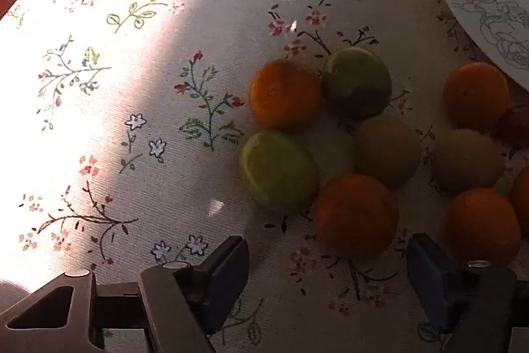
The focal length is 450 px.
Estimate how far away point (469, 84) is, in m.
0.19
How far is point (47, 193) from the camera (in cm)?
17.4
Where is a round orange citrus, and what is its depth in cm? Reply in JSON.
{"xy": [356, 215], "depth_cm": 15.6}
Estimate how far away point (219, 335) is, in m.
0.15
